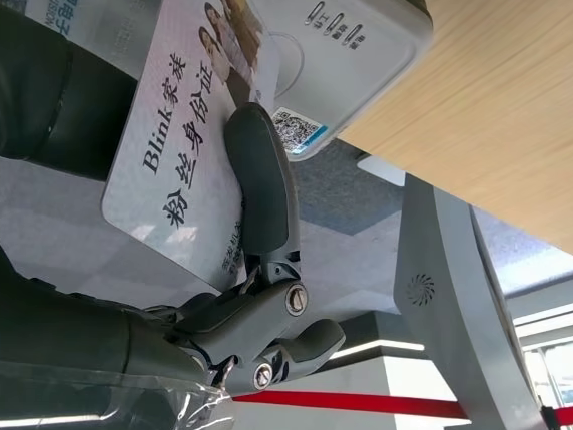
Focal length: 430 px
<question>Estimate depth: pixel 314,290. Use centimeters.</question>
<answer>280.2</answer>
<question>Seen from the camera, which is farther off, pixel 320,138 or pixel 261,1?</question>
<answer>pixel 320,138</answer>
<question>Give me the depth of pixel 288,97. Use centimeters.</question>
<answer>16.5</answer>
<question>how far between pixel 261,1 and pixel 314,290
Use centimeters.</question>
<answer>273.3</answer>
